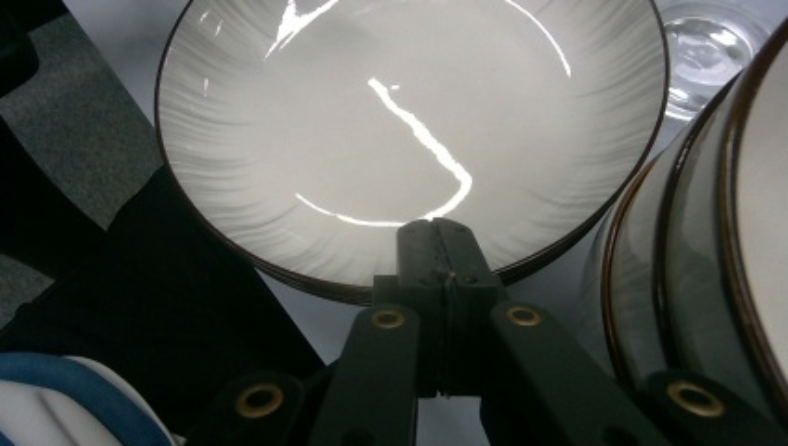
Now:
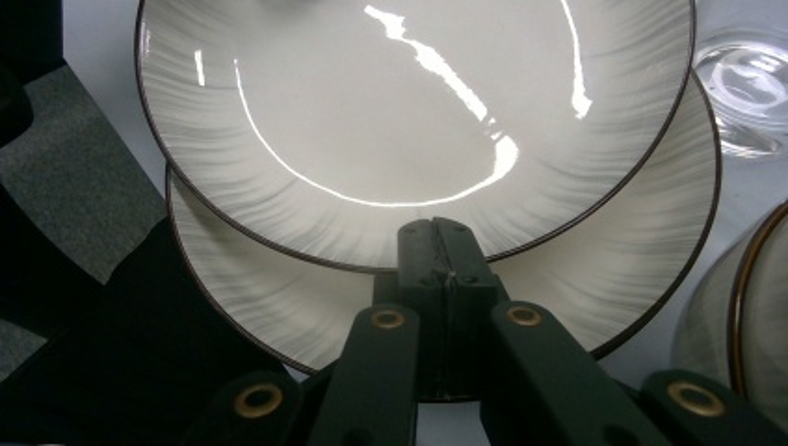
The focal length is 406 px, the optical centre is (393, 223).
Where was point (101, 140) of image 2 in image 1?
[99, 96]
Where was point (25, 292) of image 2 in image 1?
[35, 233]
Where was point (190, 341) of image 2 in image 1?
[188, 273]
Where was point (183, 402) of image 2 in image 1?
[182, 325]
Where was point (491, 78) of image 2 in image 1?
[461, 39]
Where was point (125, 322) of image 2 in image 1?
[130, 256]
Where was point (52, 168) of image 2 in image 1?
[51, 122]
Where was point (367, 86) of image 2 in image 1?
[348, 43]
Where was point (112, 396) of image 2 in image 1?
[120, 319]
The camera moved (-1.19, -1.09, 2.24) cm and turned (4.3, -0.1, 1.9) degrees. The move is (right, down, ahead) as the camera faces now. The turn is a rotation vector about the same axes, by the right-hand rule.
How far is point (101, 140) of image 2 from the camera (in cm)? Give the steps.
Same point in image 1: (99, 96)
Lens distortion: small
Corrected for the turn = (99, 96) rotated by (-4.3, 0.1, -1.9) degrees = (102, 138)
Parallax in y = 138 − 140 = -2 px, too small to triangulate
Depth by eye ≈ 106.2 cm
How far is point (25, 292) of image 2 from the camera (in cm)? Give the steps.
Same point in image 1: (35, 233)
Lens distortion: small
Corrected for the turn = (35, 233) rotated by (-4.3, 0.1, -1.9) degrees = (35, 275)
Parallax in y = 275 − 292 = -17 px
Pixels from centre = 275 − 223 = 52 px
Depth = (focal length × move down − pixels from centre × move ahead) / parallax = (406 × (-1.09) − 52 × 2.24) / (-17) = (-442.54 − 116.48) / (-17) = -559.02 / (-17) = 32.9 cm
